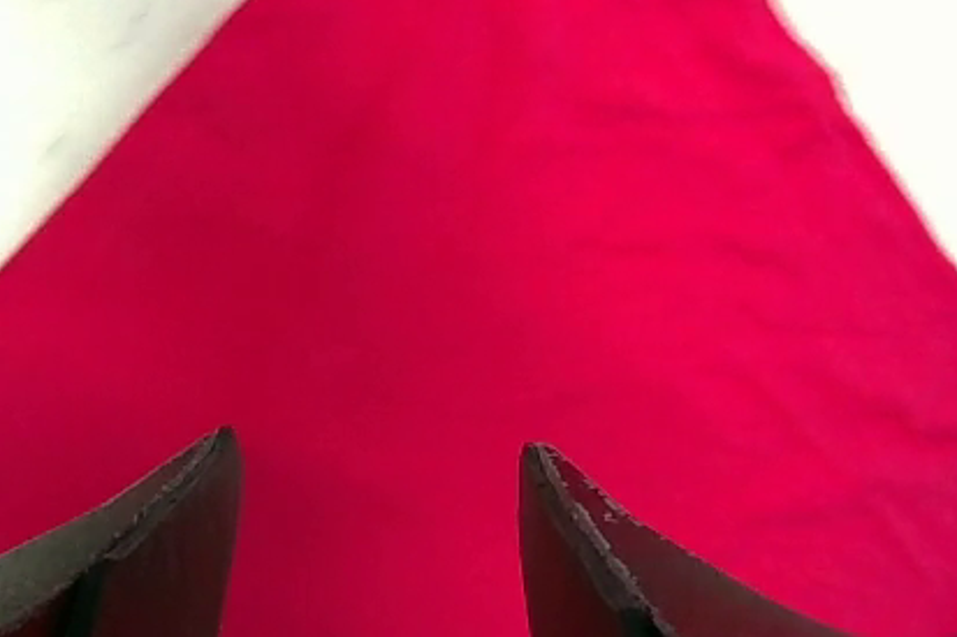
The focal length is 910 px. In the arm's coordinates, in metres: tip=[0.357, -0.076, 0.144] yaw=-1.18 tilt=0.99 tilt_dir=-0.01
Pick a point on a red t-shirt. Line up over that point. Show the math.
Red t-shirt: at (557, 207)
Spot straight below the gripper: (165, 408)
Offset right in the image ≈ 0.138 m
Offset up in the image ≈ 0.069 m
Image right, in the arm's axes = (cos(yaw), sin(yaw)) = (cos(-1.18), sin(-1.18)) = (0.381, -0.925)
Image up, in the arm's axes = (-sin(yaw), cos(yaw)) = (0.925, 0.381)
Move = offset right × image right + offset up × image up = 0.138 × (0.381, -0.925) + 0.069 × (0.925, 0.381) = (0.116, -0.101) m
Target = tip + move = (0.357, -0.076) + (0.116, -0.101) = (0.473, -0.177) m
Distance to move = √(0.116² + (-0.101)²) = 0.154 m
Lined up already (within 0.02 m)? 0.154 ≥ 0.02, so no
